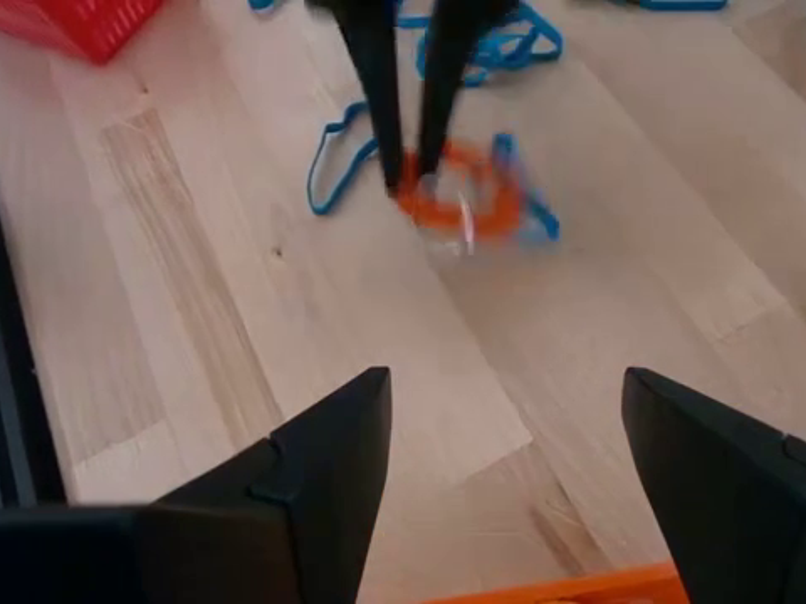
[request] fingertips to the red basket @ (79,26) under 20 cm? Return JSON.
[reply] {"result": false}
